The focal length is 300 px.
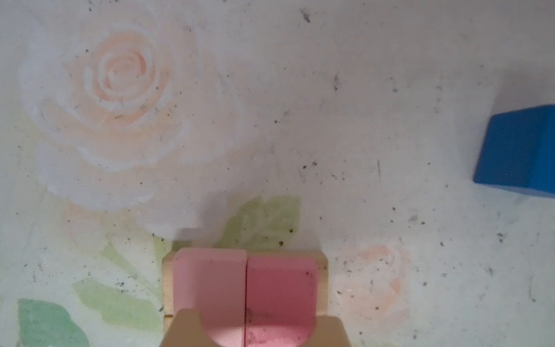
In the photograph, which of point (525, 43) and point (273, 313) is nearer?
point (273, 313)

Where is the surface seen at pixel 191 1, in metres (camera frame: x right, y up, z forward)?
(-0.040, 0.072, 0.140)

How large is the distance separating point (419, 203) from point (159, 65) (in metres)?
0.137

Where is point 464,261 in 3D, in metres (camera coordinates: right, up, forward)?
(0.091, -0.041, 0.152)

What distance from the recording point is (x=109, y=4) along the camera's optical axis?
0.137 metres

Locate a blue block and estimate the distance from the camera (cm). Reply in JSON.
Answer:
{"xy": [550, 153], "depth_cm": 12.1}

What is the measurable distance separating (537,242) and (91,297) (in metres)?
0.222

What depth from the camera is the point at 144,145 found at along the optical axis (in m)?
0.140

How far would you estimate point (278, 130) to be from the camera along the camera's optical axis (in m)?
0.144

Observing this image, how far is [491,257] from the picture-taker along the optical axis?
6.02 inches

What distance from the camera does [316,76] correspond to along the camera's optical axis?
0.474 feet

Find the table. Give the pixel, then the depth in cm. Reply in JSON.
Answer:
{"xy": [344, 57], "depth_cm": 14.5}

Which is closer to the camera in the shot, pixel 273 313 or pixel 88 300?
pixel 273 313

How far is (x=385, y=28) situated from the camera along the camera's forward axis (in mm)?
146

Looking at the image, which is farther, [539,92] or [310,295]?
[539,92]

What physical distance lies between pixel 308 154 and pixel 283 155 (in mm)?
12

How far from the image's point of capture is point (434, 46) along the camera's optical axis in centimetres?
14.7

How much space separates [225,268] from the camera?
0.115 meters

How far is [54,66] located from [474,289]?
0.225m
